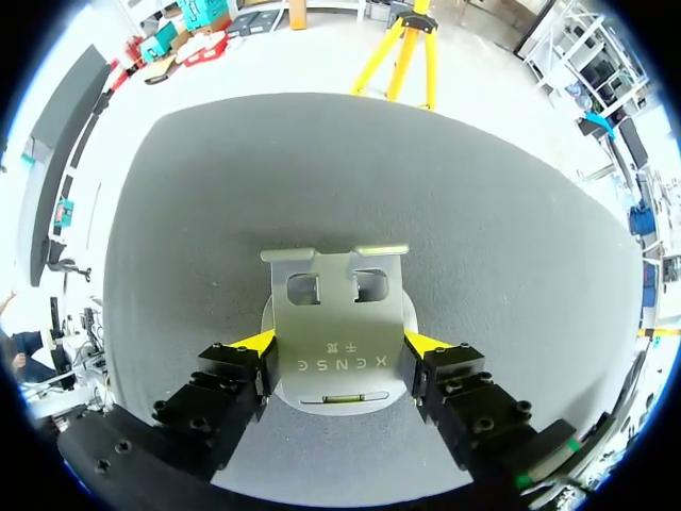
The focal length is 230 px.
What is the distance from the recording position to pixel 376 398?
9.8 centimetres

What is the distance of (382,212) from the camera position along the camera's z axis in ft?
0.446

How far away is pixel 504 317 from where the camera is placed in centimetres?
13.1

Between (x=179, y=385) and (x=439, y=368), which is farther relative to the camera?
(x=179, y=385)

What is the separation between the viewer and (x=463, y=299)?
0.431ft

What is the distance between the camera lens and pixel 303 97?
0.477 ft

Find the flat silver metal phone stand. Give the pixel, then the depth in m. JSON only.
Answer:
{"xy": [338, 319], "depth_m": 0.100}

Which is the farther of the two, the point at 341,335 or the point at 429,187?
the point at 429,187

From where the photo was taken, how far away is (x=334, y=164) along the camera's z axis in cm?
13.9

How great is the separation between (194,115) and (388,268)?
20.3 cm

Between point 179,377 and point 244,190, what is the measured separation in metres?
0.147

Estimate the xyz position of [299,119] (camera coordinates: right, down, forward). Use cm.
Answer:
(-3.1, -9.5, 14.2)

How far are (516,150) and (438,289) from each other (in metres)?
0.160

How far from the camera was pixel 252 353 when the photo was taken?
77 mm

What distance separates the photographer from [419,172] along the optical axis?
141 mm

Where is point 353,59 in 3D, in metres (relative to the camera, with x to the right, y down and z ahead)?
(0.057, -0.945, 0.815)

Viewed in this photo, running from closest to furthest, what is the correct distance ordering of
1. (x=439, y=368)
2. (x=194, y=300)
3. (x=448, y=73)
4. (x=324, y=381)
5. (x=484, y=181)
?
(x=439, y=368) < (x=324, y=381) < (x=194, y=300) < (x=484, y=181) < (x=448, y=73)

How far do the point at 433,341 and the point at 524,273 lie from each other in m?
0.115
